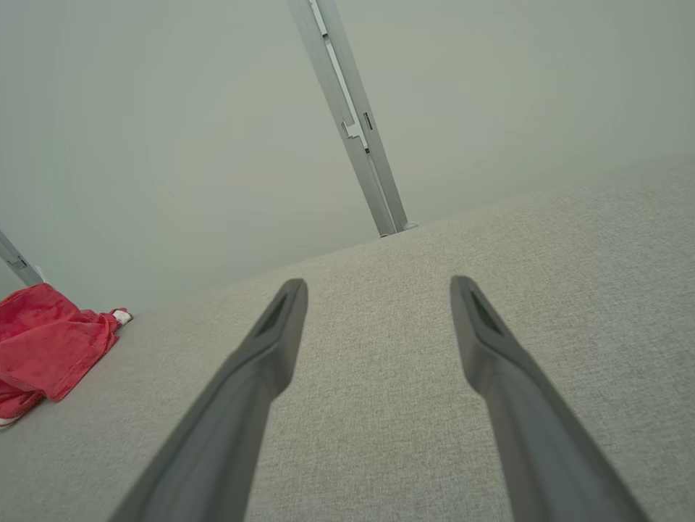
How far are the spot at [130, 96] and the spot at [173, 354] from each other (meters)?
0.571

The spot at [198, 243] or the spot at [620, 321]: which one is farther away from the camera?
spot at [198, 243]

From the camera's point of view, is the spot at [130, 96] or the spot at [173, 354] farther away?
spot at [130, 96]

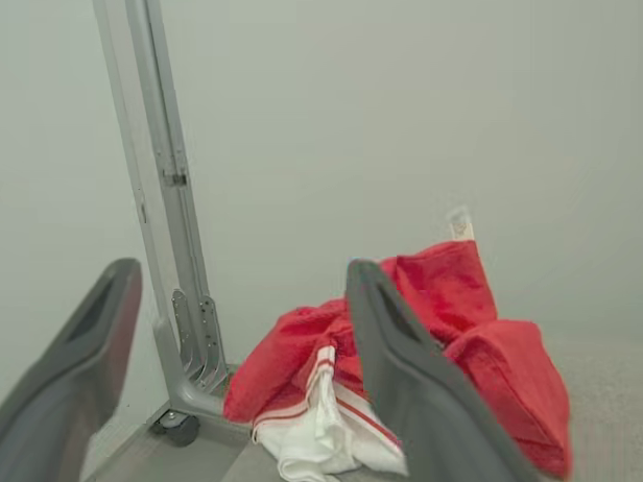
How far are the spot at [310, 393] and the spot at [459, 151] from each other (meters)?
0.484

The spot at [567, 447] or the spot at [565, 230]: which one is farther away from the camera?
spot at [565, 230]

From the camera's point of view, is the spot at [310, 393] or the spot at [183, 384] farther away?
spot at [183, 384]

